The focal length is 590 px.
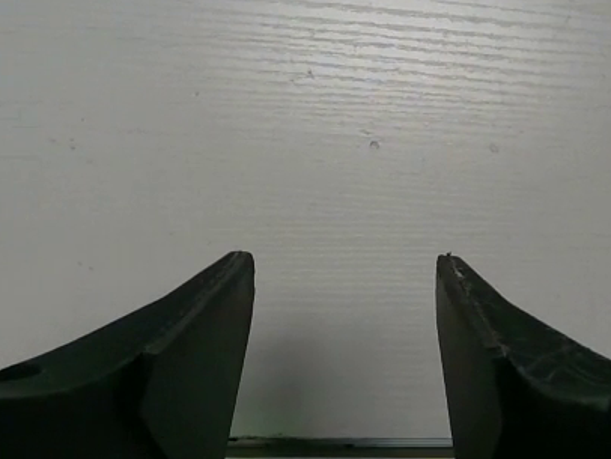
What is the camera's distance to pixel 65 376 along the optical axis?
77 mm

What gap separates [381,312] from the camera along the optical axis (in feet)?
0.872

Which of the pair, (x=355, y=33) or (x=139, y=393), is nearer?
(x=139, y=393)

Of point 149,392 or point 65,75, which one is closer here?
point 149,392

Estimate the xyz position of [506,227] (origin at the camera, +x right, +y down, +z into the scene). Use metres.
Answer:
(0.091, -0.001, 0.260)

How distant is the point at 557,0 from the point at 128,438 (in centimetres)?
25.6

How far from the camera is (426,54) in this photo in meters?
0.257

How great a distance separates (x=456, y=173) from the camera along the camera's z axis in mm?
260

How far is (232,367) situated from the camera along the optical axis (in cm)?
13.1

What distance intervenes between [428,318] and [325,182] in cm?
7.6

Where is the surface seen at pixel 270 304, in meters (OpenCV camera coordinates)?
(-0.015, 0.033, 0.268)

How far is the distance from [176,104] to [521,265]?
0.170 m

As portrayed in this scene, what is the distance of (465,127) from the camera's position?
25.8 cm

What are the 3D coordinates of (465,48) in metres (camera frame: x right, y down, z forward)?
(0.072, -0.081, 0.256)

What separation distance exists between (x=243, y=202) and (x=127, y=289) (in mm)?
64

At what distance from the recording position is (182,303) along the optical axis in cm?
11.0

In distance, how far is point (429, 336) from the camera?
26.6 cm

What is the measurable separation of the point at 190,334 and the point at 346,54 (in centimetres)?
18.8

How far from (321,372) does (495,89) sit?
0.150 meters

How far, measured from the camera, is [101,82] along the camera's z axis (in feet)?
0.870
